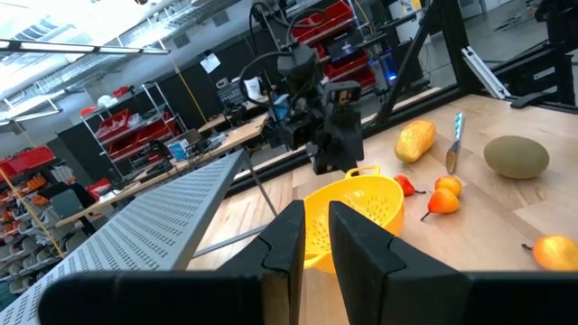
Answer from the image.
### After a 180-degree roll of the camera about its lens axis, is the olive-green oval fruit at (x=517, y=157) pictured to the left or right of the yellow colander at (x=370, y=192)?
left

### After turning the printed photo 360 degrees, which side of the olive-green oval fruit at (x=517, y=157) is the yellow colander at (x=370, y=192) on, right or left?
left

